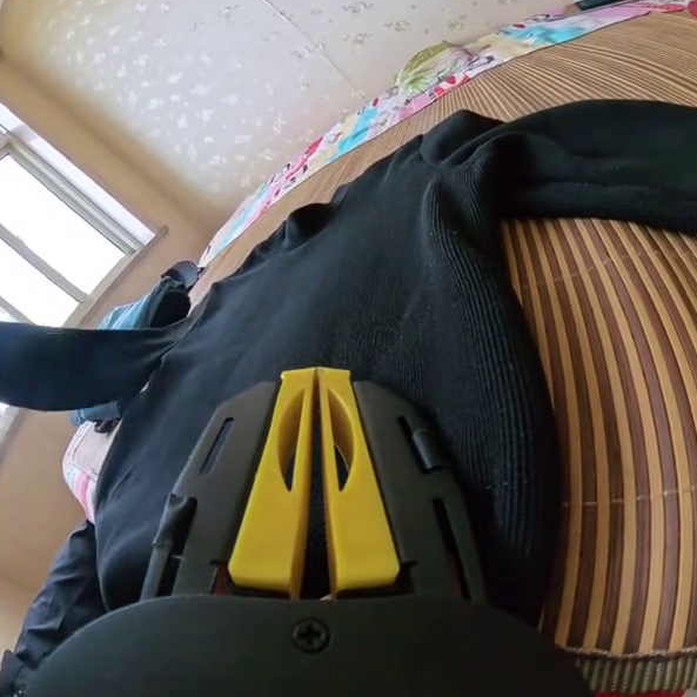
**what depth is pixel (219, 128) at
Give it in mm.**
That's 1397 mm.

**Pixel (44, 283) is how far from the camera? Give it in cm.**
128.0 cm.

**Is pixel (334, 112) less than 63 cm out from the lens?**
nope

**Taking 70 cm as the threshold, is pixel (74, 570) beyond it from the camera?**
nope

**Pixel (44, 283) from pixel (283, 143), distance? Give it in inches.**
57.9 in

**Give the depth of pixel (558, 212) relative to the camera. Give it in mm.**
156 mm, roughly.

